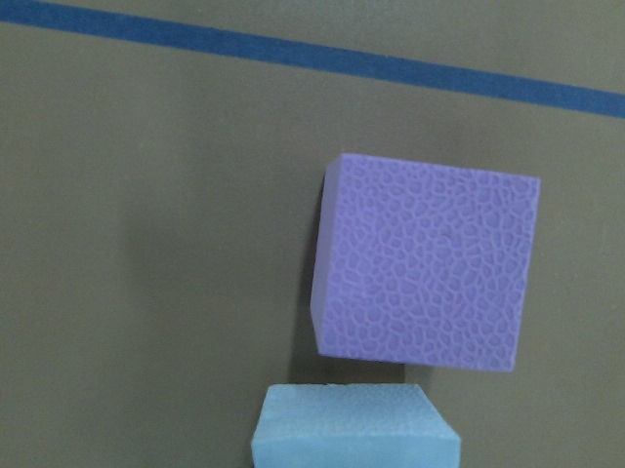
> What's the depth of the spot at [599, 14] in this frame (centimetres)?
It's 19.1 centimetres away.
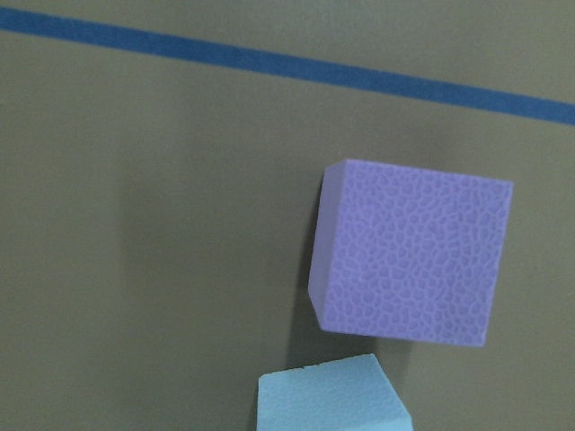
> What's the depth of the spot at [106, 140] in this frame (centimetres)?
It's 19.7 centimetres away.
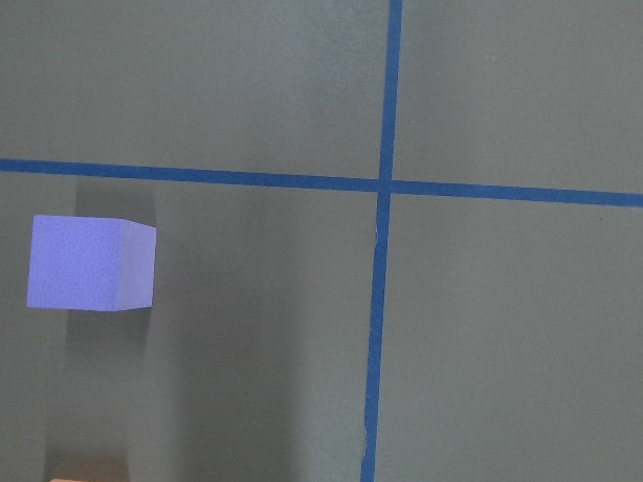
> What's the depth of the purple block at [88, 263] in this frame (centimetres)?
It's 31.4 centimetres away.
